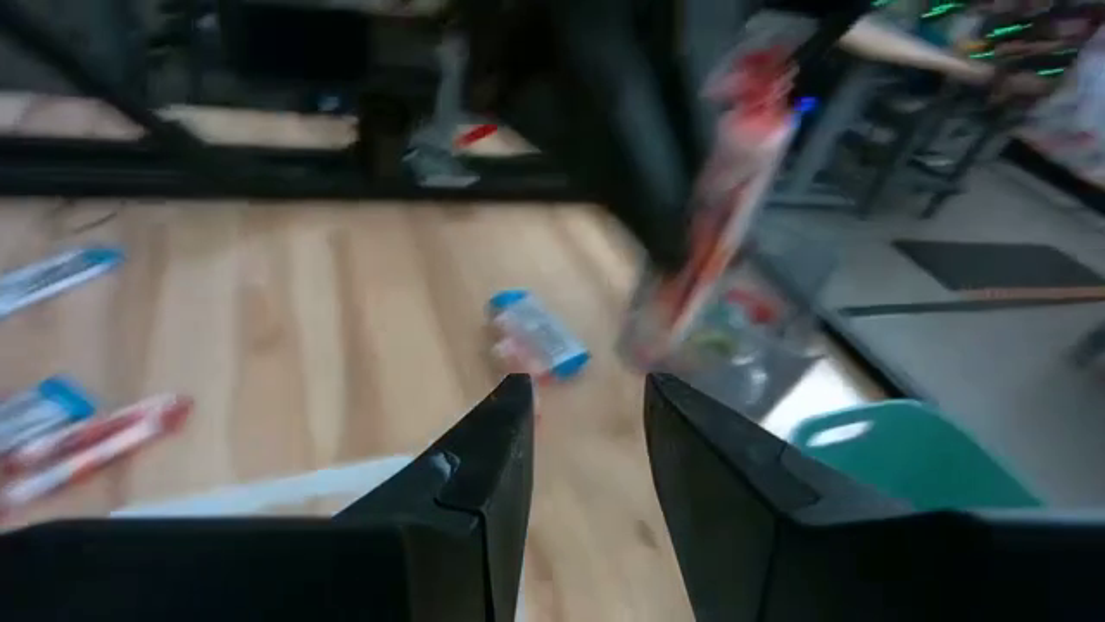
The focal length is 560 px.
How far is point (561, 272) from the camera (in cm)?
51.1
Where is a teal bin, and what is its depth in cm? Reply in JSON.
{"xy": [891, 443], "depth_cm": 35.1}
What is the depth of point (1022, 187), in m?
4.065
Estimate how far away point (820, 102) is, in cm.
272.0
